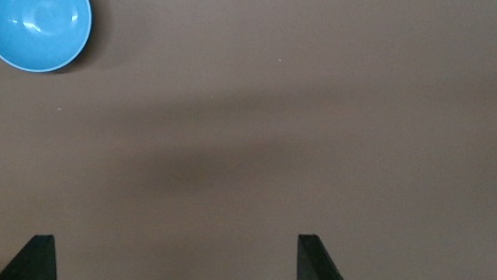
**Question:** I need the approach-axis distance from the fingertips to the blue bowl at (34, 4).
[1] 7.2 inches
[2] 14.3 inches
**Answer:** [2] 14.3 inches

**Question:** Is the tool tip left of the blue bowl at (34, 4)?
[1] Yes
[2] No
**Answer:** [2] No

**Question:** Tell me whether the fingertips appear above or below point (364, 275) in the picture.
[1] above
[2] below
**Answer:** [1] above

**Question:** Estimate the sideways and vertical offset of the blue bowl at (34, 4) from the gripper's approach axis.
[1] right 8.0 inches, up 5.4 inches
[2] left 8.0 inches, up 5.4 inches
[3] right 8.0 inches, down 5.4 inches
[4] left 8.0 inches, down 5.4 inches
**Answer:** [2] left 8.0 inches, up 5.4 inches

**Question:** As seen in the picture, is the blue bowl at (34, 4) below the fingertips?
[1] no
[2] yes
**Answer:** [1] no

